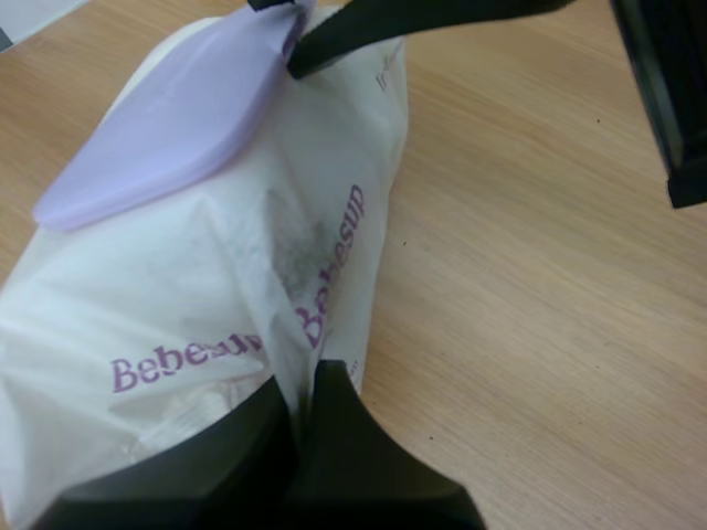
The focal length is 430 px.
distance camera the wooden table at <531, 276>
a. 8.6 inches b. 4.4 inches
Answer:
a
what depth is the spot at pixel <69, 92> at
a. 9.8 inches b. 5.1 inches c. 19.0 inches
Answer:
a
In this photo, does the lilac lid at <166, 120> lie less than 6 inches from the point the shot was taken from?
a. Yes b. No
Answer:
a
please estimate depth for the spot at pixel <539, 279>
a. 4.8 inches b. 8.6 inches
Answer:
b
